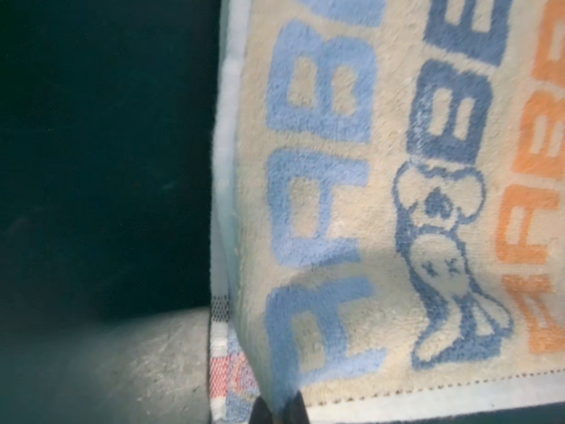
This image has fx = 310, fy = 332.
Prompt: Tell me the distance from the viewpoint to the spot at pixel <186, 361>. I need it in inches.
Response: 4.8

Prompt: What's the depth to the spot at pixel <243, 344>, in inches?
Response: 4.1

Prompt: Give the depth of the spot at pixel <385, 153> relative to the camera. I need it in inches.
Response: 4.8

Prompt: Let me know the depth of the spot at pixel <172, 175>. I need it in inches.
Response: 4.2

